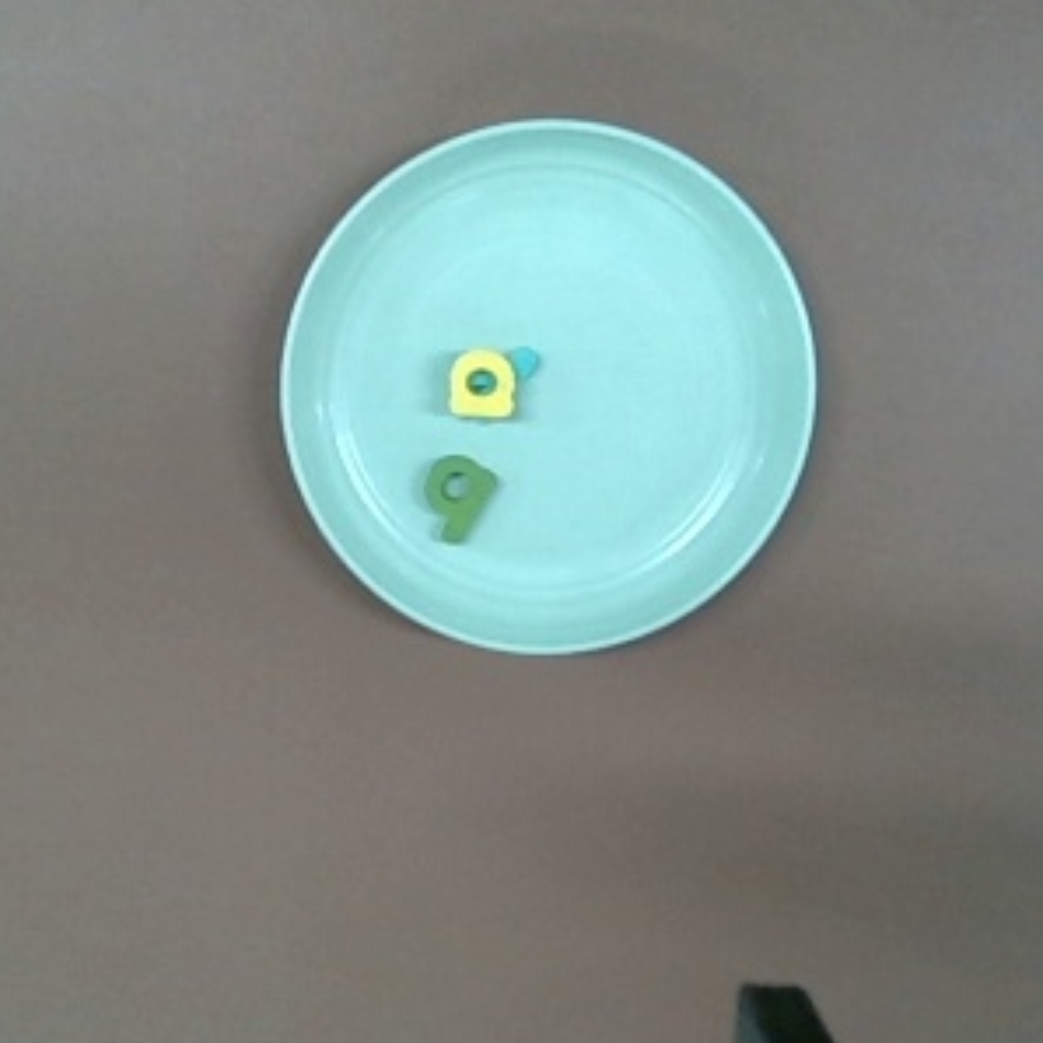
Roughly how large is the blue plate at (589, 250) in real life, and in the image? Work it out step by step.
Physical size ≈ 20.0 cm
Edges: (359, 576), (738, 197)
Apparent size = √((738 − 359)² + (576 − 197)²) = 536 px
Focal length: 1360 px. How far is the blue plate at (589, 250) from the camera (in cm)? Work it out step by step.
Distance from the camera = focal length × physical size / apparent size = 1360 × 20.0 / 536 = 50.7 cm
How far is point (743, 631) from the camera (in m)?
0.545
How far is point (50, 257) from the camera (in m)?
0.525
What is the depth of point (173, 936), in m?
0.576
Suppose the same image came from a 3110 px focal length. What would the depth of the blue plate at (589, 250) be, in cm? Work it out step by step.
Distance from the camera = focal length × physical size / apparent size = 3110 × 20.0 / 536 = 116.0 cm
